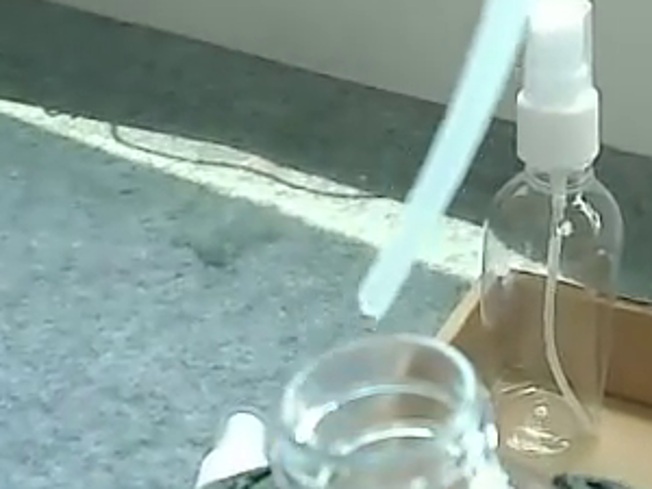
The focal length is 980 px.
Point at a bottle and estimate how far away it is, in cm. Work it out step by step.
Location: (555, 229)
Endpoints: (488, 219), (622, 233)
Size in the image = √((622 - 488)² + (233 - 219)²) = 135 px
True size ≈ 3.9 cm
Distance = focal length · true size / size in the image = 980 · 3.9 / 135 = 28.3 cm
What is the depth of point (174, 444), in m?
0.324
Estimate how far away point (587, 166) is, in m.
0.263
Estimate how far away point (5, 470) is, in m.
0.313
